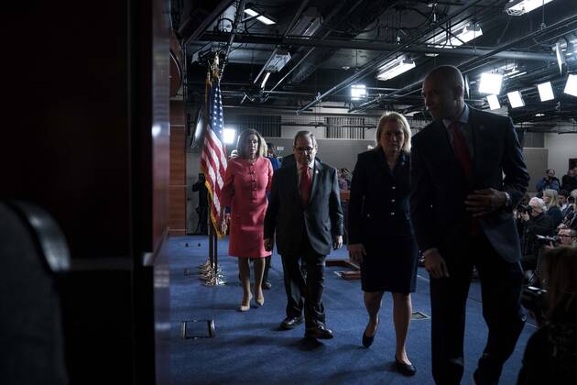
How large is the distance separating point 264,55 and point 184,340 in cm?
832

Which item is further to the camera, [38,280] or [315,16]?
[315,16]

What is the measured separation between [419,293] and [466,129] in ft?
11.4

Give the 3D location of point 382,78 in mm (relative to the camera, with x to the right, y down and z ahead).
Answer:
(2250, -2733, 11203)

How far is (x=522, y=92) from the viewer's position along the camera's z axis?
13898 mm

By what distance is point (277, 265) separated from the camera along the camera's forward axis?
6.96 m

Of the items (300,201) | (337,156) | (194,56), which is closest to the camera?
(300,201)

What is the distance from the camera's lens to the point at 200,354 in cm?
323

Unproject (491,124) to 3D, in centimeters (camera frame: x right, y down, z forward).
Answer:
(87, -29, 201)

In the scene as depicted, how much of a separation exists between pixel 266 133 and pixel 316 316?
1248 centimetres

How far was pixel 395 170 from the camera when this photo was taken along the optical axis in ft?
9.59

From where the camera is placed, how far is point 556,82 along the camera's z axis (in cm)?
1285

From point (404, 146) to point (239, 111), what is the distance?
12700mm

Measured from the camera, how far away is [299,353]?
3238mm

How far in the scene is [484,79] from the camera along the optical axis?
403 inches

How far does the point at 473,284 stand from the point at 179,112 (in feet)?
27.0

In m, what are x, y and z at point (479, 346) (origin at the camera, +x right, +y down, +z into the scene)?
(1.41, 1.13, 3.46)

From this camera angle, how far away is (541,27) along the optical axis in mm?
6680

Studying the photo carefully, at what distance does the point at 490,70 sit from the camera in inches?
470

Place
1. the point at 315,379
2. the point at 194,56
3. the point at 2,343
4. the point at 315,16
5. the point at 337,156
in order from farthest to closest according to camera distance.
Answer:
the point at 337,156, the point at 194,56, the point at 315,16, the point at 315,379, the point at 2,343

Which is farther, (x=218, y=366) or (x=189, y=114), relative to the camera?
(x=189, y=114)

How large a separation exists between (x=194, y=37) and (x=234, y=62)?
6.97m

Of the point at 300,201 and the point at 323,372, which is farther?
the point at 300,201
